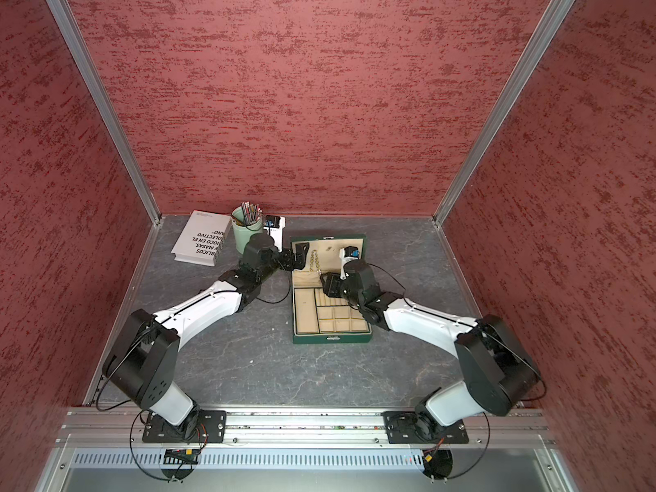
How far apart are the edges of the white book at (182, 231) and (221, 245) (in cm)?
16.4
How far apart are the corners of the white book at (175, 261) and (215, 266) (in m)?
0.16
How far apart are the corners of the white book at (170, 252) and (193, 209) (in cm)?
21.0
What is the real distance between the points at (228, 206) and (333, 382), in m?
0.77
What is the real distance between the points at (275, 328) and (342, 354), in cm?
21.4
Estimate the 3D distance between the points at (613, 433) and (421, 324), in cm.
48.1
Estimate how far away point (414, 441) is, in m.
0.73
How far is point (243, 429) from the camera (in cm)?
76.5
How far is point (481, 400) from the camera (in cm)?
47.5
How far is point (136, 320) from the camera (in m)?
0.47
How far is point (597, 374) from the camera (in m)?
0.64
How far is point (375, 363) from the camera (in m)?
0.86
